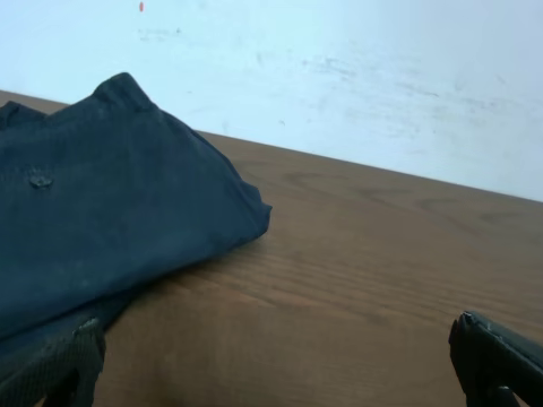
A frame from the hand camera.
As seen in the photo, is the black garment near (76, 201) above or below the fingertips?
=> In the photo, the black garment near (76, 201) is above the fingertips.
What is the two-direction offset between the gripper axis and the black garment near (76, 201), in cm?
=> Aligning the claw with the black garment near (76, 201) in gripper coordinates takes 16cm to the left and 5cm down.
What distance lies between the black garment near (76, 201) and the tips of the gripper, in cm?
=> Measured from the fingertips, the black garment near (76, 201) is 25cm away.
